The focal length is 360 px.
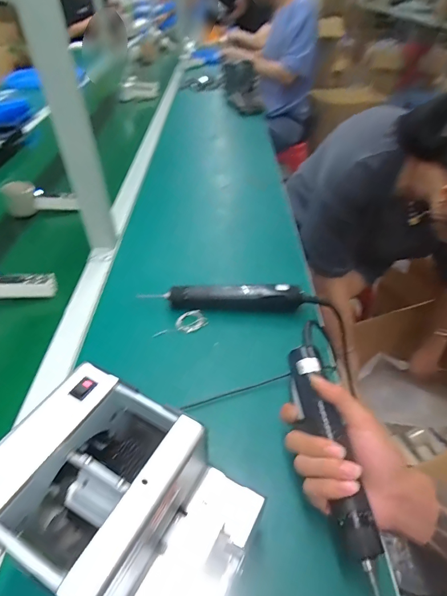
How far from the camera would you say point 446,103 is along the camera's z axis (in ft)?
1.920

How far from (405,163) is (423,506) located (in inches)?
21.81

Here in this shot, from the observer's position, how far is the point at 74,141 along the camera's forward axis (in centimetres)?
55.9

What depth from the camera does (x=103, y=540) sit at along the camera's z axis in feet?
0.716

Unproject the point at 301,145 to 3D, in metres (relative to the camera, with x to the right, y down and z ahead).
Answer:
(0.417, -0.818, 1.952)

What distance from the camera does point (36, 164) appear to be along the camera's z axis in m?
1.031

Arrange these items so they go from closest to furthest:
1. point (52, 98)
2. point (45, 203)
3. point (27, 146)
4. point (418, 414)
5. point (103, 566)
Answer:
point (103, 566) → point (52, 98) → point (45, 203) → point (418, 414) → point (27, 146)

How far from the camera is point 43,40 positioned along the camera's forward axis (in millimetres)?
471

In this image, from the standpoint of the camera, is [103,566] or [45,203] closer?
[103,566]

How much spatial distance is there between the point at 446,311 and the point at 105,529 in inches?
47.75

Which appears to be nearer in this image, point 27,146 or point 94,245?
point 94,245

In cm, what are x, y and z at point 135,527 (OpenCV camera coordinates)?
(-5.5, 14.3, 22.6)

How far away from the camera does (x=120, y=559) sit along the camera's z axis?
0.703 ft

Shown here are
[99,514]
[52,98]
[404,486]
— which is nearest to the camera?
[99,514]

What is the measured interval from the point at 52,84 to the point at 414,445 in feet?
3.962

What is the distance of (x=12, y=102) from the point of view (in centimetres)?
117.3

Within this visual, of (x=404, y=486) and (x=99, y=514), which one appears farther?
(x=404, y=486)

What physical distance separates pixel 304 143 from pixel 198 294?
1.657 meters

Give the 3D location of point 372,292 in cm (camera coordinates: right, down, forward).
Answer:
(58.4, -2.1, 143.2)

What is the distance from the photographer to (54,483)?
0.281m

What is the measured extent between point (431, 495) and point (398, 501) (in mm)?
34

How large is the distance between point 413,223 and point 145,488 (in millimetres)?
739

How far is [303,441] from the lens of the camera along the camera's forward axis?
1.141 feet
